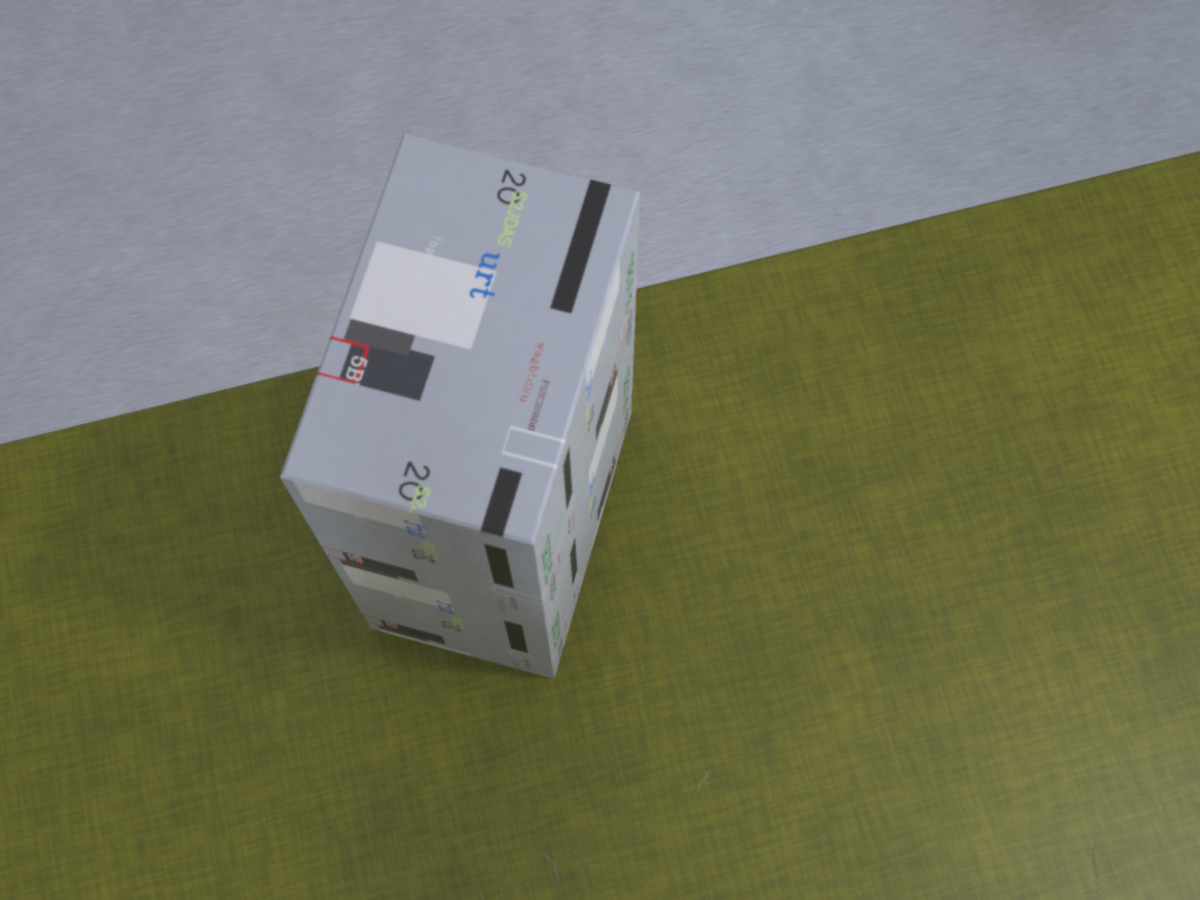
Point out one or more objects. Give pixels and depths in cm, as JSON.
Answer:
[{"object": "box", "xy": [474, 402], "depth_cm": 38.0}]

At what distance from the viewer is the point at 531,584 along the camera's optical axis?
40.6 cm

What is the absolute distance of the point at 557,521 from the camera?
406 millimetres

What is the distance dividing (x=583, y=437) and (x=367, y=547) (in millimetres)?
61

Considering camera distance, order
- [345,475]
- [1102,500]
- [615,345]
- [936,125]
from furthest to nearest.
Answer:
[936,125] > [1102,500] > [615,345] > [345,475]

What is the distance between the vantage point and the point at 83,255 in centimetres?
160.7

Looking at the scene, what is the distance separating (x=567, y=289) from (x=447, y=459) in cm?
5.0

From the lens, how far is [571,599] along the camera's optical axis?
50.3 centimetres

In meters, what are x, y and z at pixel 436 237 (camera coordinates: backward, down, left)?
(-0.394, -0.051, 0.039)

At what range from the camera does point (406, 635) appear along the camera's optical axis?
516mm

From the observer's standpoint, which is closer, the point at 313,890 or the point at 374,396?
the point at 374,396

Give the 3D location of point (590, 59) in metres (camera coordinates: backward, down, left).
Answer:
(-1.676, -0.397, 0.010)

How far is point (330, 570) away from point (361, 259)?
0.16 m

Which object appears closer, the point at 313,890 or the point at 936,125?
the point at 313,890

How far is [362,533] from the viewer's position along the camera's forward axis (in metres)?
0.41

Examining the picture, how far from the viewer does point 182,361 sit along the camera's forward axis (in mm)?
1570

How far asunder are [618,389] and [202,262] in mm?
1204

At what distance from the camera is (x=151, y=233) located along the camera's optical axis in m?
1.61
